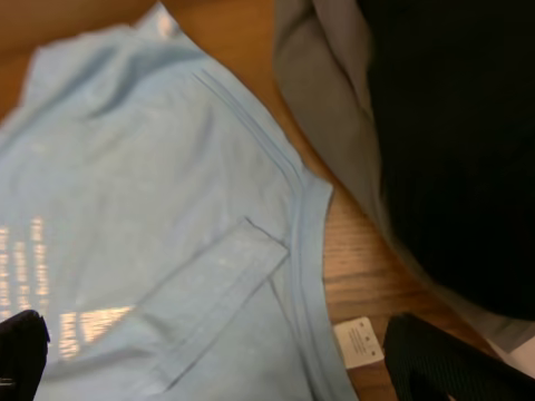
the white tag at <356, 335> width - 2.3 centimetres
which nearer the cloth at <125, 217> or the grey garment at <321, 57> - The grey garment
